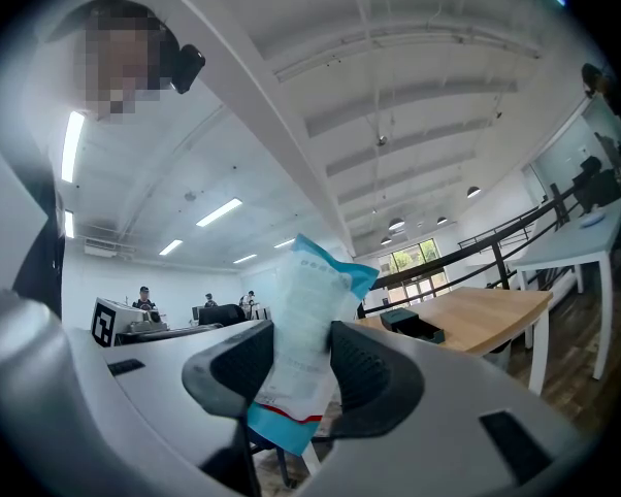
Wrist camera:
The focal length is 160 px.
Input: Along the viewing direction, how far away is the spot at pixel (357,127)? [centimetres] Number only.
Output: 268.3
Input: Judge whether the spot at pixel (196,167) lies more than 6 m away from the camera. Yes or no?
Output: no
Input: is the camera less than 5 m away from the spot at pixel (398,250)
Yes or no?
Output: no
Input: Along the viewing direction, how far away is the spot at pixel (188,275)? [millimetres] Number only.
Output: 5115
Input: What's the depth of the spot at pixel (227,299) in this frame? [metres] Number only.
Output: 6.423
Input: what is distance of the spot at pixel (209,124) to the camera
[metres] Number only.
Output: 1.631
